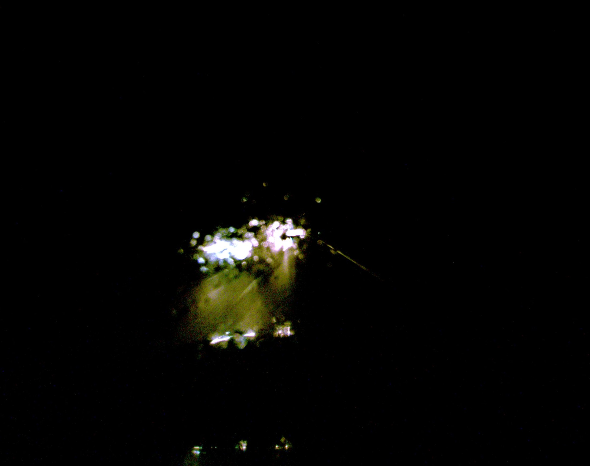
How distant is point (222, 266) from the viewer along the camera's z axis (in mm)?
11828

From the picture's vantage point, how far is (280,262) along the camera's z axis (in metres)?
12.0

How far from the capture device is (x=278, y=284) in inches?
288

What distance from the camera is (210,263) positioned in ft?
39.1

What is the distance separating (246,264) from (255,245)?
1013 mm

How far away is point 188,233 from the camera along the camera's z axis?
42.8m

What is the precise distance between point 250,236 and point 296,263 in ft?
8.01

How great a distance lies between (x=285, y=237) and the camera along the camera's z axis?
40.2 m

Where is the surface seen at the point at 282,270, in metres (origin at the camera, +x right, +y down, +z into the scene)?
(-0.44, 1.35, 9.69)

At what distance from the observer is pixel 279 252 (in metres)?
17.9

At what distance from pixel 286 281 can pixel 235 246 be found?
508 centimetres

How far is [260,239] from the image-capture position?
12161mm

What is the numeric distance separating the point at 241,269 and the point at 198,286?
4.80m

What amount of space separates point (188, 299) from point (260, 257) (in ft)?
20.6

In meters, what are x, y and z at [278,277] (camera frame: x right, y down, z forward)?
(-0.51, 1.38, 8.19)

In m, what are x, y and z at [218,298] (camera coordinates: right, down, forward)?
(-1.76, 1.47, 6.08)

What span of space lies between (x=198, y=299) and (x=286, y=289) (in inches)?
84.4

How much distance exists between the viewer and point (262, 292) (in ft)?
21.8
